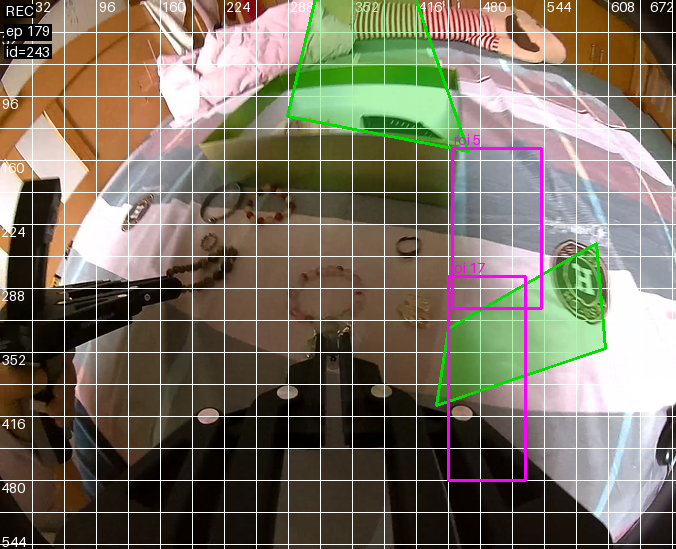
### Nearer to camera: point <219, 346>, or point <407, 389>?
Point <407, 389>.

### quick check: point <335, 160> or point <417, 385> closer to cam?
Point <417, 385>.

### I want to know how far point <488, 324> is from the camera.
Roughly 6.5 inches.

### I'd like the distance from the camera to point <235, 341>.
Roughly 7.9 inches.

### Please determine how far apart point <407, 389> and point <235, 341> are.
Roughly 5.5 inches.

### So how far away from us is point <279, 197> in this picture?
Roughly 10.8 inches.

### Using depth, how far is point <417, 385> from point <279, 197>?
Roughly 9.1 inches.

